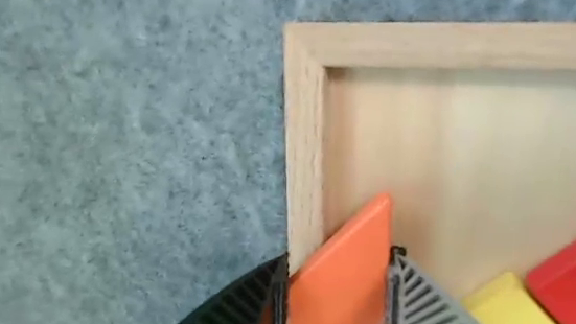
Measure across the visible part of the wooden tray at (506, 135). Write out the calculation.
Real size ~ 6.9 cm
Opposite edges: (469, 24), (469, 292)
Size in the image = 292 - 24 = 268 px
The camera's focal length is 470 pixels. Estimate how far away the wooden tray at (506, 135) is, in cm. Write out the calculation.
Depth = focal length * real size / size in the image = 470 * 6.9 / 268 = 12.1 cm
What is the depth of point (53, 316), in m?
0.169
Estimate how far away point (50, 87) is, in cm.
14.0
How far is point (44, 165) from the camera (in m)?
0.150
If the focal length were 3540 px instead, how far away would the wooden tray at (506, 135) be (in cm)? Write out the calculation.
Depth = focal length * real size / size in the image = 3540 * 6.9 / 268 = 91.1 cm
